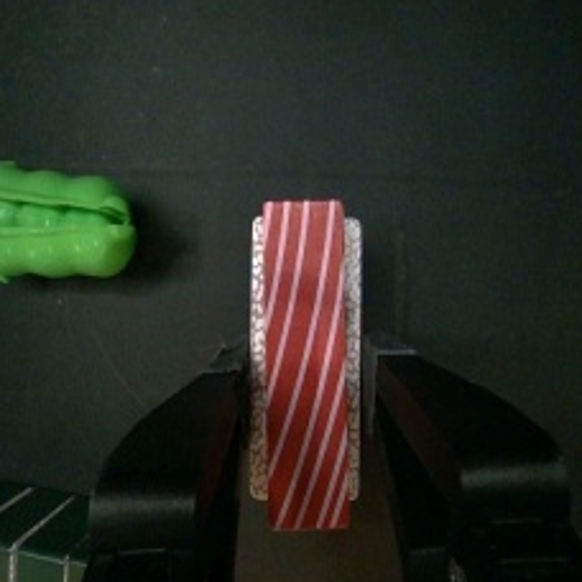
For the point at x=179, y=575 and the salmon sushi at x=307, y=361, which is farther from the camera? The salmon sushi at x=307, y=361, it's more distant.
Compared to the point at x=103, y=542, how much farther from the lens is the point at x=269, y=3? 3.9 in, approximately.
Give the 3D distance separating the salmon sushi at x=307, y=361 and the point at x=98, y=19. roughly 6.0 in
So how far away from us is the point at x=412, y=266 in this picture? Maybe 6.4 in.
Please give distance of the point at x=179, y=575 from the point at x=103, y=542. My estimate is 0.6 in.
